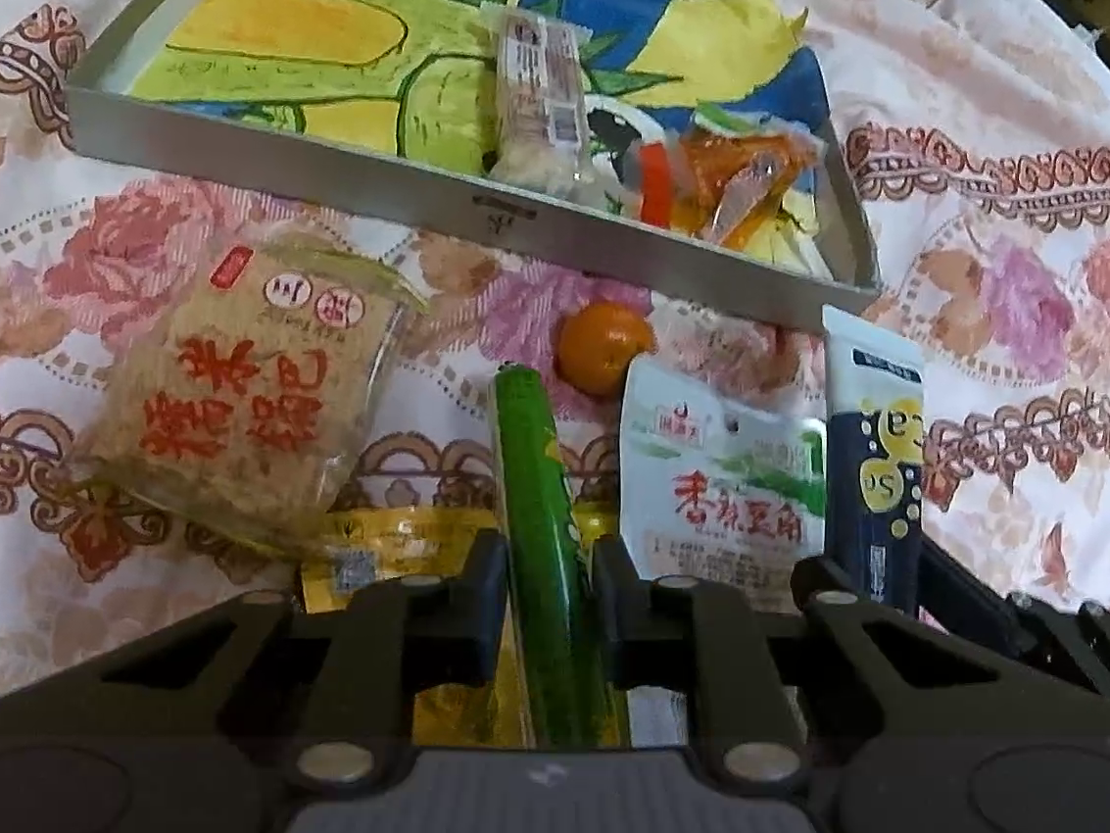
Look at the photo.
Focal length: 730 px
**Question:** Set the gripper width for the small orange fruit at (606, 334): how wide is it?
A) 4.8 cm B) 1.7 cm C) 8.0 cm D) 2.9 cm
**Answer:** D)

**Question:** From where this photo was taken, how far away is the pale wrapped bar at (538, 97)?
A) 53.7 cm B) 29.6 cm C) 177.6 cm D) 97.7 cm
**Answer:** B)

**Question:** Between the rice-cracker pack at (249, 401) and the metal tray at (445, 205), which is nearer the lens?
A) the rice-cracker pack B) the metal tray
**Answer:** A)

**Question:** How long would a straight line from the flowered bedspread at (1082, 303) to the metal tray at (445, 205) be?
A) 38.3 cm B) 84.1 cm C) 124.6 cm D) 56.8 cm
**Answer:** A)

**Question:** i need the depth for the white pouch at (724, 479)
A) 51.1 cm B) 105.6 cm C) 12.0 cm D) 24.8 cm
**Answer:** D)

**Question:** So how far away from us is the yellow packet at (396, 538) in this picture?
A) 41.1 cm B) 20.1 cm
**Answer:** B)

